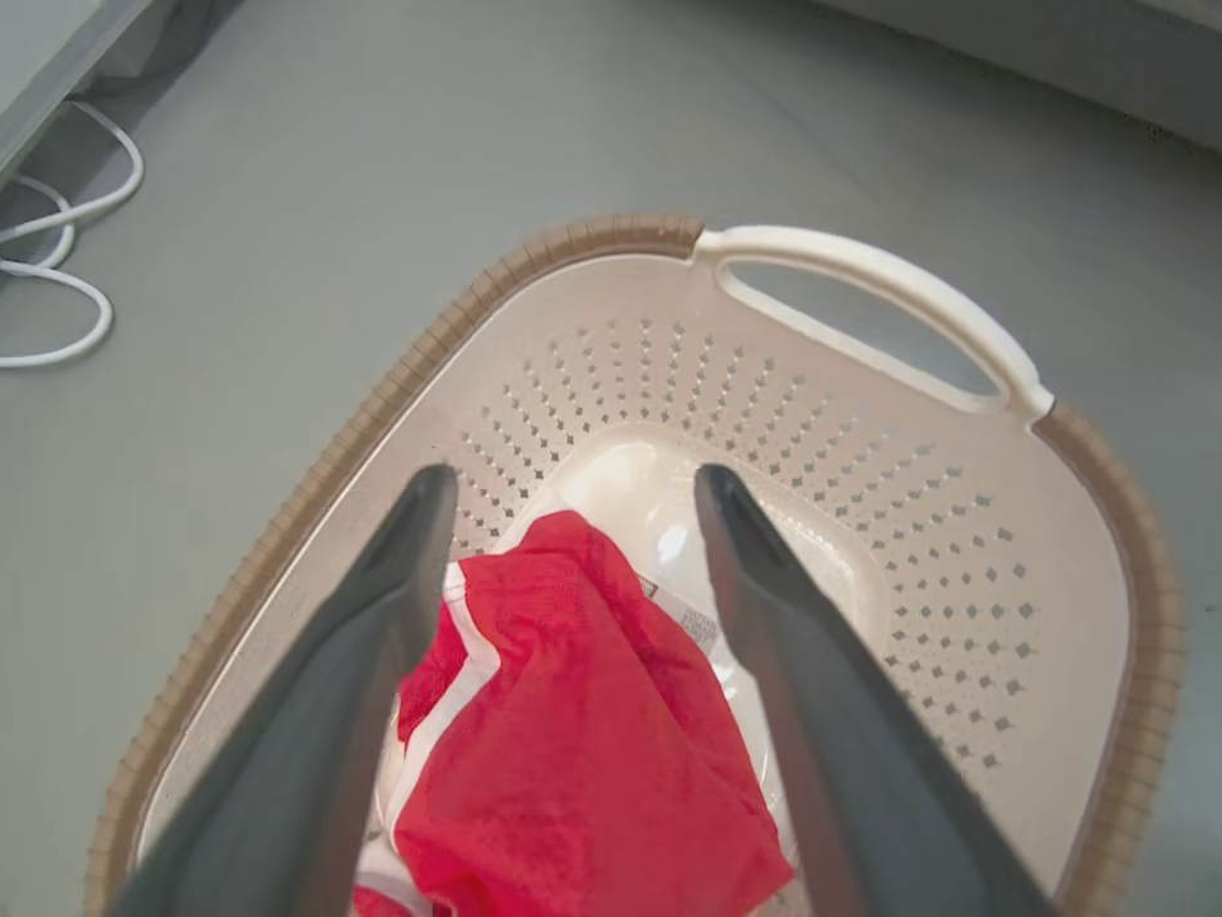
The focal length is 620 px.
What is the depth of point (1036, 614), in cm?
20.1
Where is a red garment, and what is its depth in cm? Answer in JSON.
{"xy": [586, 810], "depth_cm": 22.4}
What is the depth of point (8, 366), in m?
0.400
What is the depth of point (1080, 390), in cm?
32.8
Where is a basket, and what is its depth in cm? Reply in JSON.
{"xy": [609, 371], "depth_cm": 27.0}
